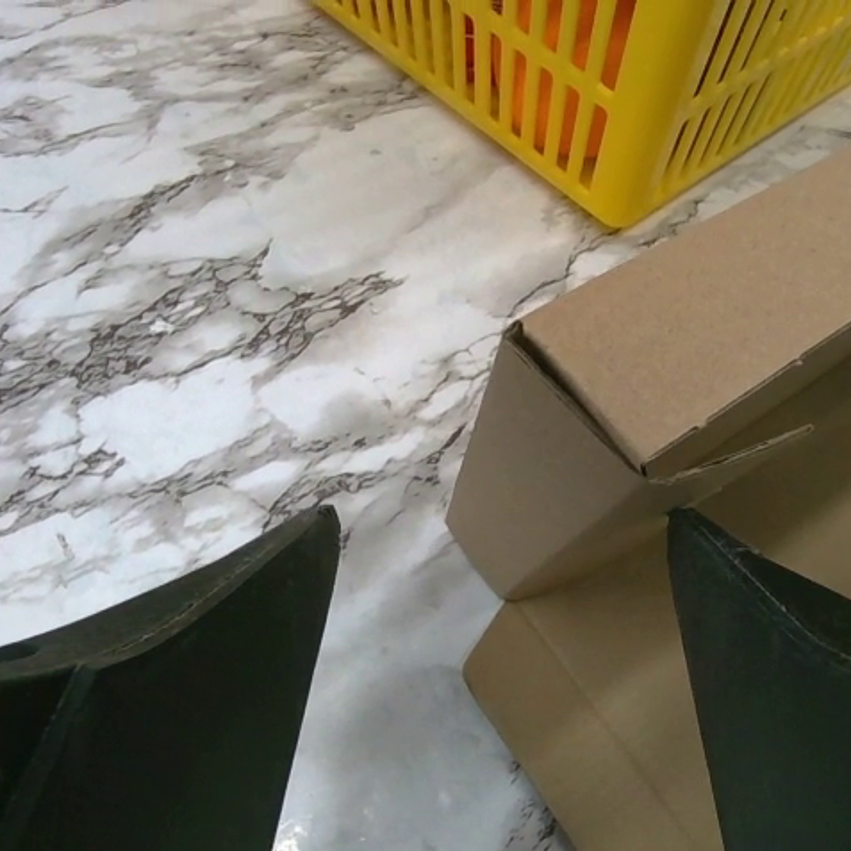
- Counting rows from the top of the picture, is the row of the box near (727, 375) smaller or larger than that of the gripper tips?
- Smaller.
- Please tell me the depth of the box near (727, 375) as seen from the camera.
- Approximately 0.102 m.
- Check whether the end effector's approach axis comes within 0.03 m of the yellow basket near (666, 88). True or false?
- False.
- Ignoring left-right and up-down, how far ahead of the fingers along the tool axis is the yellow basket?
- Approximately 0.162 m.
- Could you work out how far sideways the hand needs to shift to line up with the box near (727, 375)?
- 0.035 m right.
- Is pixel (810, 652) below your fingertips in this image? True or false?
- True.
